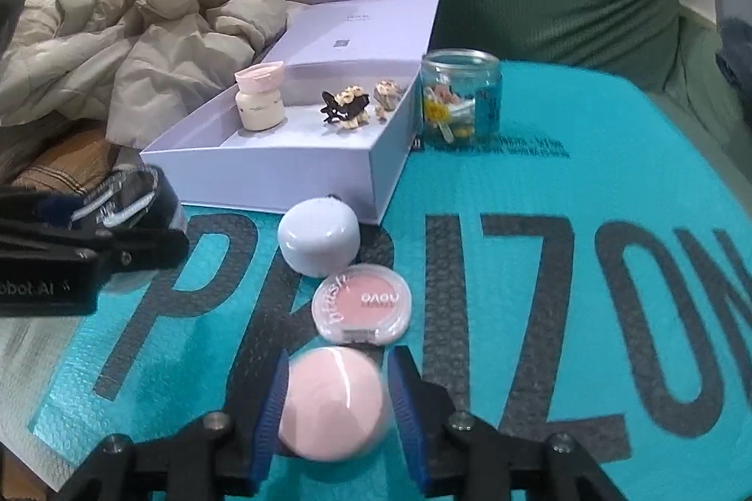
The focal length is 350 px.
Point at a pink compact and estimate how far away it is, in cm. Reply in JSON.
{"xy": [363, 302], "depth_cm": 18.9}
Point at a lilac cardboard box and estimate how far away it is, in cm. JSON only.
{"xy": [363, 30], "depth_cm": 38.6}
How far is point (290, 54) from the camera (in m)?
0.397
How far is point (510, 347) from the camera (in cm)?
16.2
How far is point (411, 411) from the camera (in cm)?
8.5
